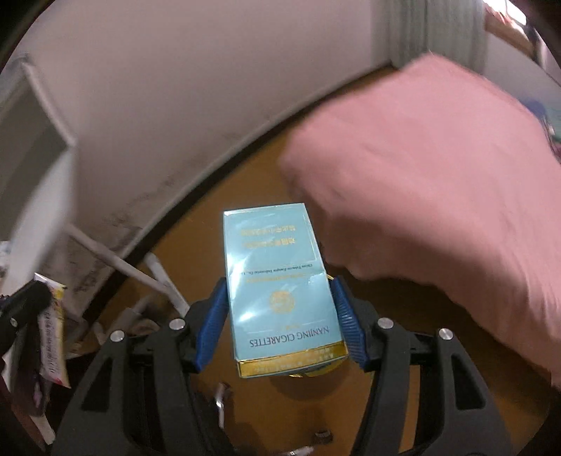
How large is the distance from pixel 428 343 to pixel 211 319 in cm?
9.0

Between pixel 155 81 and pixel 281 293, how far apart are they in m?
0.85

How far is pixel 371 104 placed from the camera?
1.728ft

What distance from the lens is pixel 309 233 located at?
0.427 ft

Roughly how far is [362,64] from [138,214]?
6.684 feet

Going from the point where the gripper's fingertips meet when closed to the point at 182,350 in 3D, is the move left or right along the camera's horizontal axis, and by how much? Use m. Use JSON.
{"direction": "left", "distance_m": 0.037}

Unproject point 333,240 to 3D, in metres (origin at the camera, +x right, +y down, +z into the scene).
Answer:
(0.114, 0.022, 0.465)

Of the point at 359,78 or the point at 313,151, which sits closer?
the point at 313,151

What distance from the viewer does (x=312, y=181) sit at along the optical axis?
0.45 meters

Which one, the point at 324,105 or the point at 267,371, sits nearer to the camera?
the point at 267,371

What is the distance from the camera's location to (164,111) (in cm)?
64.3

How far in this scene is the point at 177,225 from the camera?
3.134 ft

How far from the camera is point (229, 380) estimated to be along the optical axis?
22.61 inches

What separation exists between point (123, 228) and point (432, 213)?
3.416 ft

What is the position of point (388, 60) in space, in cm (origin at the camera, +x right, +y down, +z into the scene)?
(123.6, -195.6, 166.1)

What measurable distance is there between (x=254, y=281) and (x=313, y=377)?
625 millimetres

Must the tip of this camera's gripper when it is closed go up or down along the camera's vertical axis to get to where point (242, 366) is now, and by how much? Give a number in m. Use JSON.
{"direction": "down", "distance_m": 0.026}

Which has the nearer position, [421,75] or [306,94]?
[421,75]

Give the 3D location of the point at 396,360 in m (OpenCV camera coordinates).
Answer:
(0.036, 0.041, 0.052)

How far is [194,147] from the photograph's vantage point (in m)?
0.84

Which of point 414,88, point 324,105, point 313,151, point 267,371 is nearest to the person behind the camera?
point 267,371

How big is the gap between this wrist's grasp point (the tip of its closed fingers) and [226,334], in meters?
0.65

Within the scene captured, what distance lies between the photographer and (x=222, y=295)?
0.10 meters

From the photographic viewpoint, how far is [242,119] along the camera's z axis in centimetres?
95.2

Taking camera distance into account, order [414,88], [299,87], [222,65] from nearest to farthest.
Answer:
[414,88] < [222,65] < [299,87]

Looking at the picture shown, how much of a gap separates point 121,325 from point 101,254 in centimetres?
30.5

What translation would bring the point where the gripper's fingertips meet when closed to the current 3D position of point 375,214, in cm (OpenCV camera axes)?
(16.3, -6.5, 22.1)
